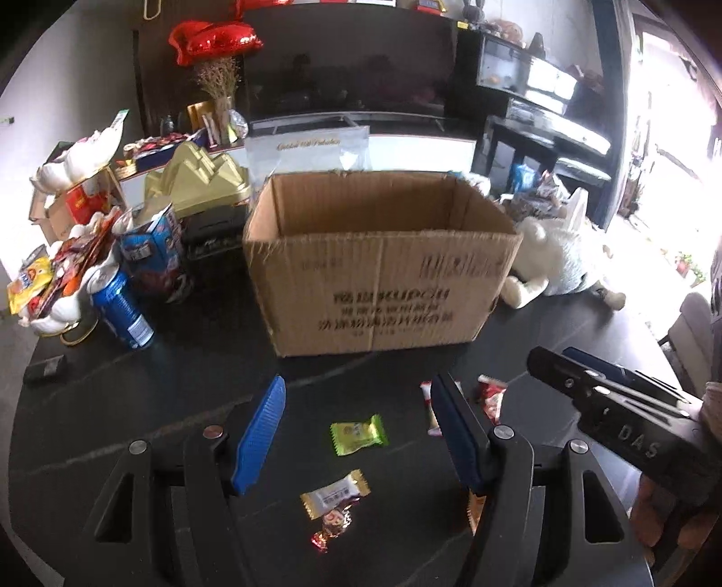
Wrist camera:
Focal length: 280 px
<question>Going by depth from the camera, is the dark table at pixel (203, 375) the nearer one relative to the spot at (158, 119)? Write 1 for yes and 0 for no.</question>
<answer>1</answer>
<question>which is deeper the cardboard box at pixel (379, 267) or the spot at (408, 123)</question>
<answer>The spot at (408, 123) is the farther one.</answer>
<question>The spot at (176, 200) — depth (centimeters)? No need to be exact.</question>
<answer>Around 35 centimeters.</answer>
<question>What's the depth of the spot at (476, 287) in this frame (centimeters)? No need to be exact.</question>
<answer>About 24 centimeters.</answer>
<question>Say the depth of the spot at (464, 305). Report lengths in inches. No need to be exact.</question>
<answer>That's 10 inches.</answer>
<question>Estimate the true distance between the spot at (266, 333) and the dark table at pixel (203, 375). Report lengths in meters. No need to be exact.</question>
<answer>~0.09 meters</answer>
